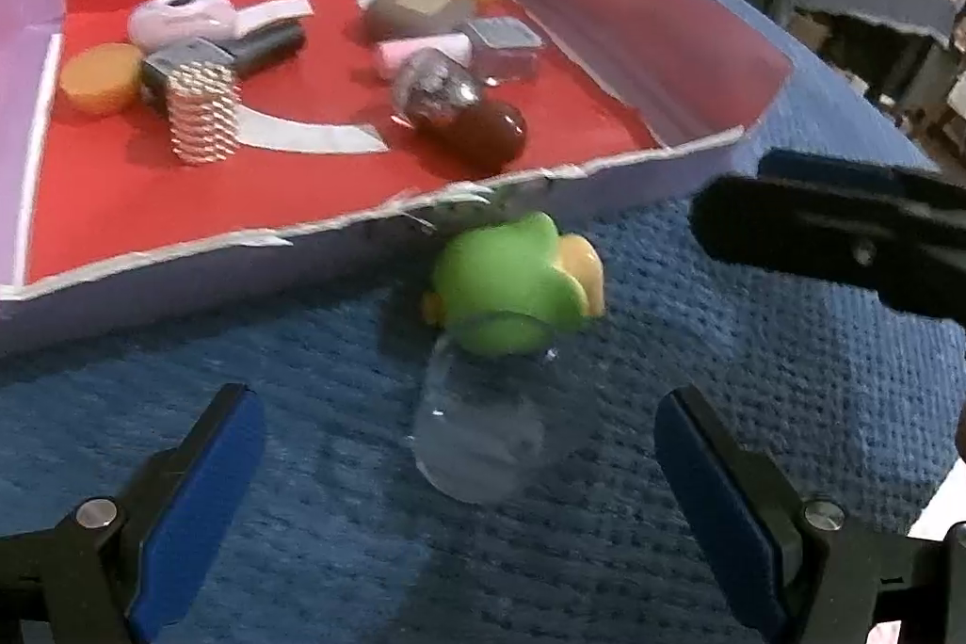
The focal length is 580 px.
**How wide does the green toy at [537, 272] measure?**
3.5 centimeters.

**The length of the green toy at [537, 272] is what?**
5.1 centimeters.

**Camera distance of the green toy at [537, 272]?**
14.7 centimeters.

